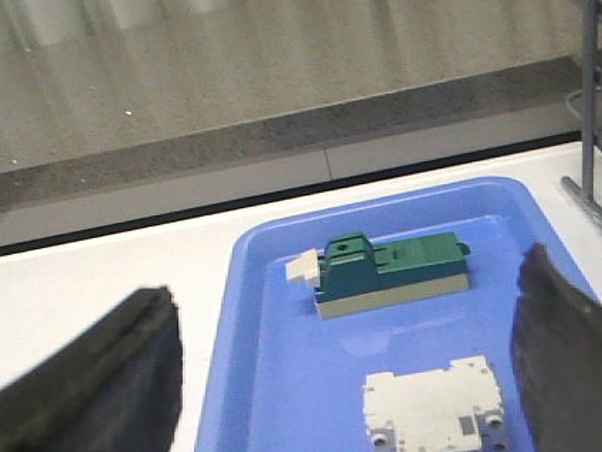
I'd like to know how much farther the spot at pixel <95, 125> is than the spot at pixel <336, 332> from where the camera is. Answer in cm. Just the number.
=> 26.8
quick q: the spot at pixel <156, 298> farther from cam than the green block at <390, 269>? Reply YES or NO.
=> NO
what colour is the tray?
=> the tray is blue.
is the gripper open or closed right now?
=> it's open
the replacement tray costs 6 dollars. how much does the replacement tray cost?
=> the replacement tray costs 6 dollars.
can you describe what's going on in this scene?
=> a blue tray sits on a white surface with two objects in it, a dark green and beige one and a chunky white one with grey bits. the dark, blurry gripper fingers show at either side of the view. behind the table there's a greyish panel, and a grey pole stands at the right.
